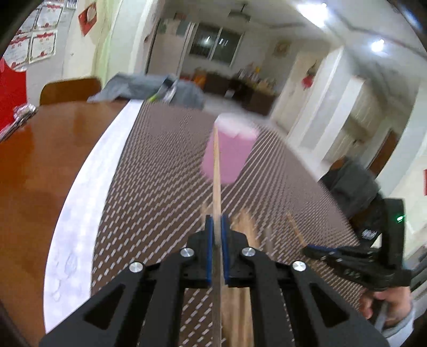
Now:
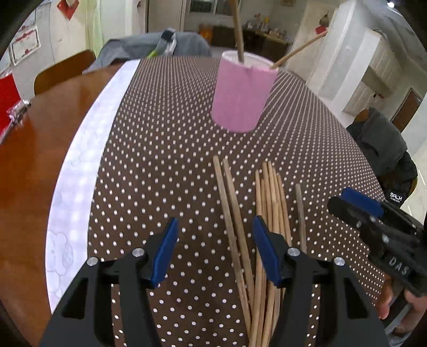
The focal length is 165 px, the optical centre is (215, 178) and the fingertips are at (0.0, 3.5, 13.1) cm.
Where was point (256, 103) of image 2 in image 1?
[238, 162]
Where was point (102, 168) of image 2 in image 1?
[111, 196]
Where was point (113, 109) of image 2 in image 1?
[119, 146]
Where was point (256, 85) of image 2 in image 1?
[239, 148]
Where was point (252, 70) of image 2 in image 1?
[237, 137]
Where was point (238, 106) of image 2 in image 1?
[224, 163]
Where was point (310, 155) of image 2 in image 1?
[283, 203]
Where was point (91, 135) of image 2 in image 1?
[100, 165]
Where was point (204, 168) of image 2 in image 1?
[191, 212]
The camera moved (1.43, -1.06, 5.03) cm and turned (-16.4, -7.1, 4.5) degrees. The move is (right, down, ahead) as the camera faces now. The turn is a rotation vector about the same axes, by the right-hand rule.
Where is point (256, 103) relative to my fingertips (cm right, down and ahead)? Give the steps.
In image 1: (238, 162)
Lens distortion: too large to triangulate
Depth by eye ≈ 20.6 cm
Right of the camera ≈ 5.8 cm
Down from the camera ≈ -10.3 cm
Offset = (right, down, depth) − fingertips = (5.8, -10.3, 20.6) − (0.0, 3.5, 13.1) = (5.8, -13.8, 7.5) cm
Between the fingers? no
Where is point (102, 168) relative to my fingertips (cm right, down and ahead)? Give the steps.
In image 1: (111, 196)
Lens distortion: too large to triangulate
Depth by eye ≈ 16.4 cm
Right of the camera ≈ -13.5 cm
Down from the camera ≈ -1.2 cm
Offset = (right, down, depth) − fingertips = (-13.5, -1.2, 16.4) − (0.0, 3.5, 13.1) = (-13.5, -4.7, 3.3) cm
Between the fingers? no
